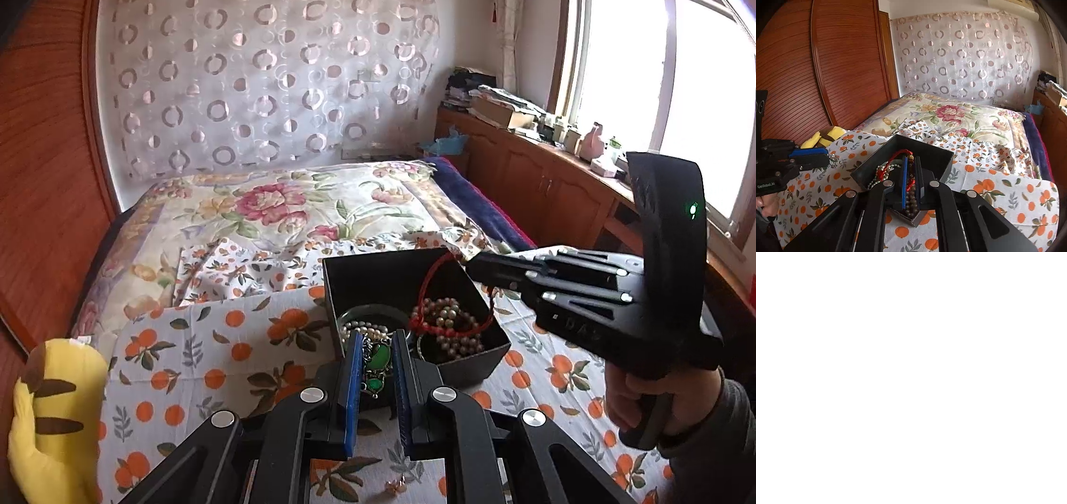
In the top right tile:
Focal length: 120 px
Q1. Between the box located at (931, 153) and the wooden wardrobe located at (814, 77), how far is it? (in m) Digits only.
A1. 0.901

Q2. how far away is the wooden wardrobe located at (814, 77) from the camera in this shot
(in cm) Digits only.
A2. 57.2

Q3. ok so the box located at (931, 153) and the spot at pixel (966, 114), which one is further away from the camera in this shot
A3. spot at pixel (966, 114)

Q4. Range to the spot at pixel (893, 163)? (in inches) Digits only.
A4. 9.5

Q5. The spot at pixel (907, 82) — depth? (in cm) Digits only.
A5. 212.0

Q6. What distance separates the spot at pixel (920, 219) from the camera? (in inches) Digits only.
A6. 5.3

